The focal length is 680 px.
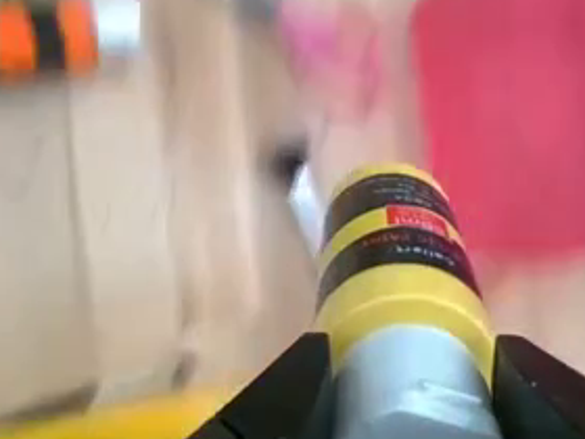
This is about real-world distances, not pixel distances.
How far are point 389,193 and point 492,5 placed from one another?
0.350m

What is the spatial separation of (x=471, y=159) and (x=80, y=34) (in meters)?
0.242

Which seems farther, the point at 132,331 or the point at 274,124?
the point at 274,124

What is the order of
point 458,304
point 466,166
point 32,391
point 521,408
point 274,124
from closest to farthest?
point 521,408 → point 458,304 → point 32,391 → point 274,124 → point 466,166

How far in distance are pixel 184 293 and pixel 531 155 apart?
9.82 inches

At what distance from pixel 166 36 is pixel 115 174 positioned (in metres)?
0.080

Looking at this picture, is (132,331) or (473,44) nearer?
(132,331)

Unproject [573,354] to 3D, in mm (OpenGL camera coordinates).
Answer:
(193, -93, -447)

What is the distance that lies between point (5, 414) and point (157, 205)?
0.124m

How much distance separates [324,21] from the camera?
40.5 cm

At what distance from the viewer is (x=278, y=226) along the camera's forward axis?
38.4 centimetres

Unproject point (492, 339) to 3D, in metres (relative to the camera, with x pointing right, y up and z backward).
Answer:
(0.033, -0.020, -0.109)

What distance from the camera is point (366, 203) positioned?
0.146 meters

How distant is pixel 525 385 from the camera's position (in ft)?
0.273

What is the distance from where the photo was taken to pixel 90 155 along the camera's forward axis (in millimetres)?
353

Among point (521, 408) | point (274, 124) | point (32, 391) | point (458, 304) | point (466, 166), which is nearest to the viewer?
point (521, 408)

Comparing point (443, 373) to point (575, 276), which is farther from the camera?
point (575, 276)

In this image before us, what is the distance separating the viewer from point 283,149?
389 millimetres

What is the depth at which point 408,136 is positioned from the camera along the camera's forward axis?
1.373 ft

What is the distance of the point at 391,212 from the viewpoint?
140 mm

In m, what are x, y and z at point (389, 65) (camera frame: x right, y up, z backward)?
(0.061, 0.094, -0.418)

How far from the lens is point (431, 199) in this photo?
152 millimetres
